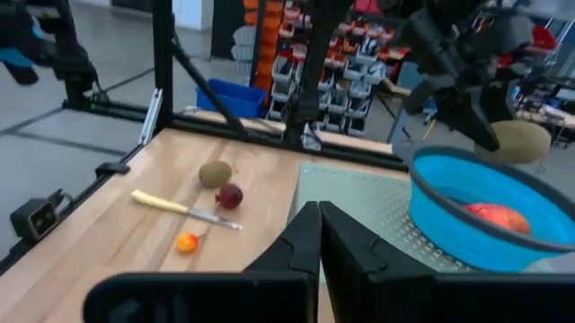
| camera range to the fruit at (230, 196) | 55.3 cm |
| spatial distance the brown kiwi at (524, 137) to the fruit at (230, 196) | 45.2 cm |
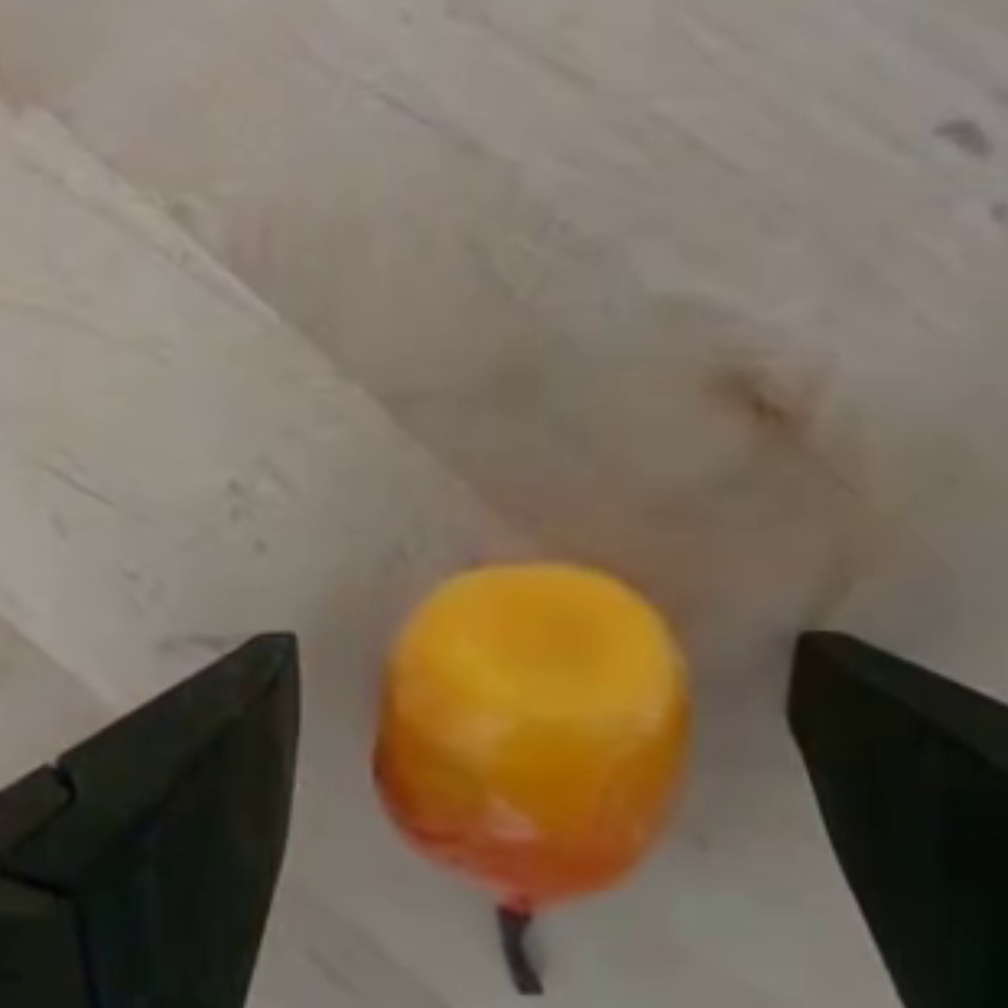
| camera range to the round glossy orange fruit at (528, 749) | 9.4 cm |
